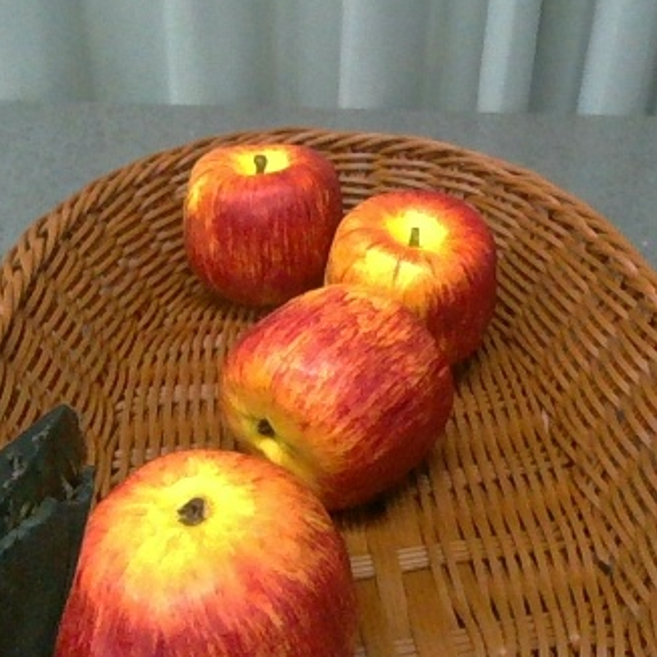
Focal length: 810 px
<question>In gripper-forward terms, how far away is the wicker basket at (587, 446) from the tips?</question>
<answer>The wicker basket at (587, 446) is 13.0 centimeters ahead.</answer>
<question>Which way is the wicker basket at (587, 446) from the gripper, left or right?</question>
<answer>Right.</answer>
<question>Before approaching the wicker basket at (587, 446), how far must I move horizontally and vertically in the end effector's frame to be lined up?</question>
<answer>Move 8.0 centimeters right and 13.2 centimeters down.</answer>
